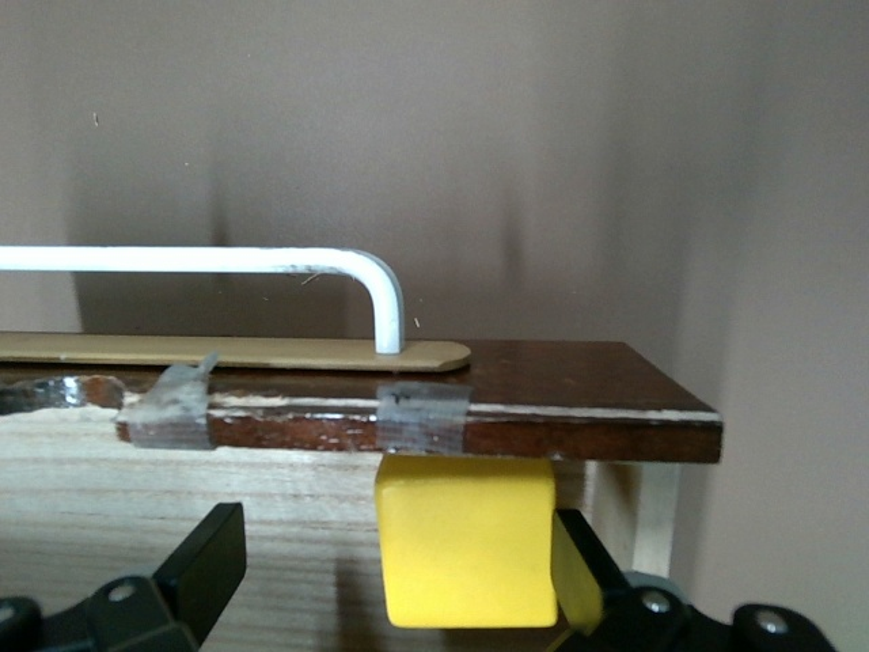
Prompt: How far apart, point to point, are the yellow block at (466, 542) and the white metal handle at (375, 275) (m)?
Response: roughly 0.079 metres

